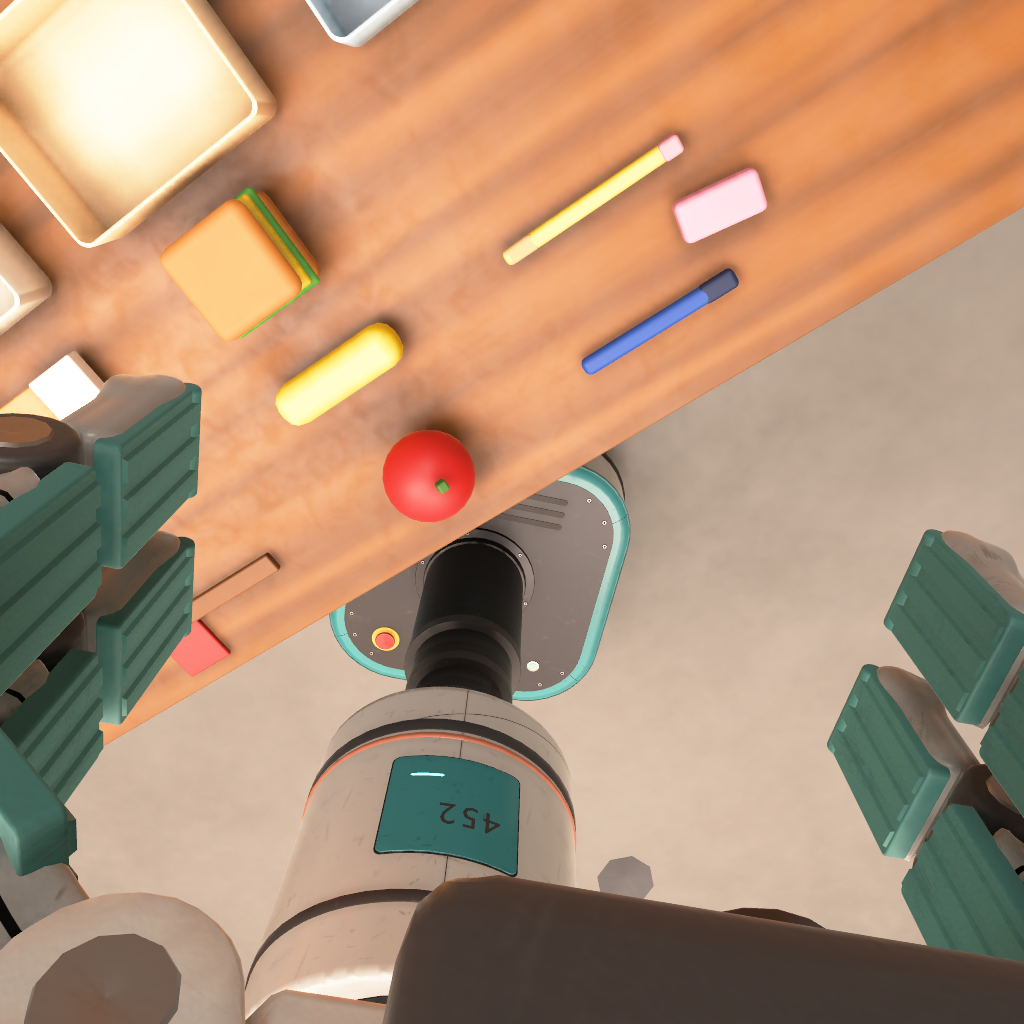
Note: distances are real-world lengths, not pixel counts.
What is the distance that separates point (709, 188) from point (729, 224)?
2.8 cm

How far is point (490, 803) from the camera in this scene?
30.81 inches

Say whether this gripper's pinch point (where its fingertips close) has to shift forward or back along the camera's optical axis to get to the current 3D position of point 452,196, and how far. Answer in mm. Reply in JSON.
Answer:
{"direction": "forward", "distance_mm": 454}

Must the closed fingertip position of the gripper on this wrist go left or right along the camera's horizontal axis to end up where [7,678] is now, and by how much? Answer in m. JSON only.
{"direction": "left", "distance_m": 0.060}

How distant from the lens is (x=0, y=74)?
0.57 meters

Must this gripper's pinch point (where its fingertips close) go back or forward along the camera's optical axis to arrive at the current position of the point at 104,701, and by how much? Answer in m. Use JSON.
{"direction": "back", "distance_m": 0.021}

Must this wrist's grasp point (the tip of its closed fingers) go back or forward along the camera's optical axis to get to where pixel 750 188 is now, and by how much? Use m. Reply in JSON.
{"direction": "forward", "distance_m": 0.429}

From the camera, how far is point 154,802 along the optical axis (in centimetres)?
192.0

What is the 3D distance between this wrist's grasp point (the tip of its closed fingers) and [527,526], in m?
1.22

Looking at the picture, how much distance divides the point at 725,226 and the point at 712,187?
0.03 m

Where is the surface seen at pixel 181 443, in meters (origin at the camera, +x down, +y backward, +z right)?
(-0.011, -0.132, -0.051)

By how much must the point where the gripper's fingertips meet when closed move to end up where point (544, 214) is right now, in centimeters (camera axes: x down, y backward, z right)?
(-22.3, -45.8, 1.8)

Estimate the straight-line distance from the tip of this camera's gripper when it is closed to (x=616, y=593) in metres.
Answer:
1.52

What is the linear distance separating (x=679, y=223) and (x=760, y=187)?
58 millimetres

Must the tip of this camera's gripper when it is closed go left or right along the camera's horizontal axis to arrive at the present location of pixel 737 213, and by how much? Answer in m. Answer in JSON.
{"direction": "right", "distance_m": 0.149}

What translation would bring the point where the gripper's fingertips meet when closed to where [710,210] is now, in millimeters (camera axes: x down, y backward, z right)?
(-219, -436, 131)

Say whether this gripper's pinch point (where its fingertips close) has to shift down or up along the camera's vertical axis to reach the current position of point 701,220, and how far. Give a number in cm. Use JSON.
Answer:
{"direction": "up", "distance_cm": 21.3}

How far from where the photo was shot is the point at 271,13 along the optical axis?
21.96 inches

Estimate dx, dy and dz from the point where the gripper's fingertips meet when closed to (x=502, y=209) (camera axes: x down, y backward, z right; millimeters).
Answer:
(-227, -457, -12)

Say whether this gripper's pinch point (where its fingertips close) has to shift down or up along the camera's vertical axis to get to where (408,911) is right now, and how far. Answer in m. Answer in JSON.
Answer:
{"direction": "down", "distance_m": 0.299}
